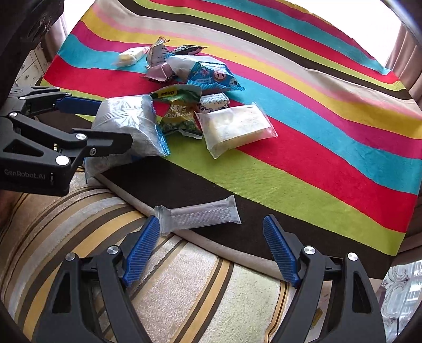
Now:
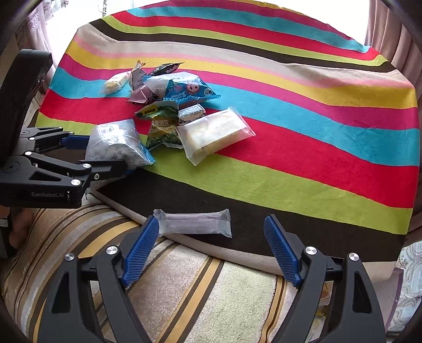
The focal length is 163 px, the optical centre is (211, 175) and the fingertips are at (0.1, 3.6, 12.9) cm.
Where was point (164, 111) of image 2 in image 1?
[184, 95]
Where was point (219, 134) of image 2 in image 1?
[243, 130]
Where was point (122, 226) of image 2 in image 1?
[126, 216]
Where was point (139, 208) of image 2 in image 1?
[147, 197]
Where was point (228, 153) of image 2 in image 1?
[249, 151]
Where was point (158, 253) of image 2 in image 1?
[167, 251]
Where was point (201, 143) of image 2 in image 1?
[224, 136]
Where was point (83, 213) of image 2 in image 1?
[81, 198]
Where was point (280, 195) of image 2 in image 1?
[295, 202]
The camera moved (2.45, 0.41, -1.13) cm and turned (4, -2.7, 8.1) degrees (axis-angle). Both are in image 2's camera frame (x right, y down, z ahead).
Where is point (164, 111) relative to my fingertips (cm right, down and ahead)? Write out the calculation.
Same point in image 1: (184, 95)
Lens distortion: too large to triangulate
Depth ~ 15.9 cm
Right of the camera ~ -5.1 cm
Down from the camera ~ -6.8 cm
From the fingertips = (right, down, depth) - fingertips = (-5.1, -6.8, 15.9) - (0.1, 3.6, 12.9) = (-5.2, -10.4, 3.0) cm
Is that point where the fingertips would close? no
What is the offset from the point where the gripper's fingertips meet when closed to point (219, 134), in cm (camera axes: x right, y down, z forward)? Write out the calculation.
Same point in image 1: (243, 130)
Lens distortion: small
With the camera's turn undone = (243, 130) rotated by (-4, 2.7, -8.1) degrees = (245, 137)
Parallax in x = 245 - 219 = 26 px
Pixels from centre = 245 - 211 = 34 px
Depth = (focal length * move right - pixels from centre * move ahead) / parallax = (163 * 2.45 - 34 * (-1.13)) / 26 = (399.35 - (-38.42)) / 26 = 437.77 / 26 = 16.8 cm
Right of the camera = (x - centre x) * depth / focal length = (219 - 211) * 16.8 / 163 = 0.8 cm
Down from the camera = (y - centre y) * depth / focal length = (134 - 175) * 16.8 / 163 = -4.2 cm
From the fingertips = (right, down, depth) - fingertips = (0.8, -4.2, 16.8) - (0.1, 3.6, 12.9) = (0.7, -7.8, 3.9) cm
Is that point where the fingertips would close? no
